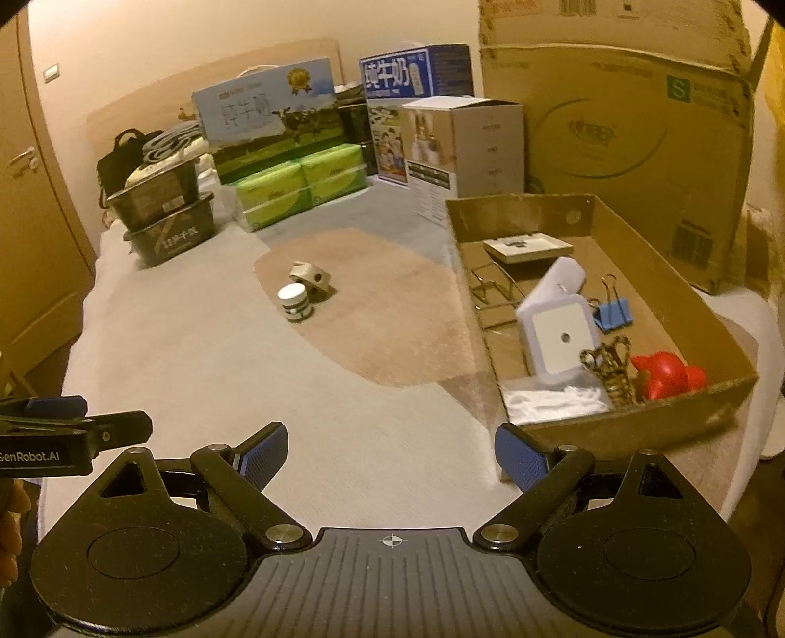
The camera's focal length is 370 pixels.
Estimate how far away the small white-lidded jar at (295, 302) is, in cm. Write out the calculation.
Actual span ≈ 4.2 cm
Edge pixels: (288, 284), (302, 319)
Apparent span = sqrt((302 - 288)^2 + (319 - 284)^2) = 38 px
Depth = focal length * actual span / apparent span = 370 * 4.2 / 38 = 40.9 cm
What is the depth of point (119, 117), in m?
1.06
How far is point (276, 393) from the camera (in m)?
0.32
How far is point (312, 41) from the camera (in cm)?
140.1
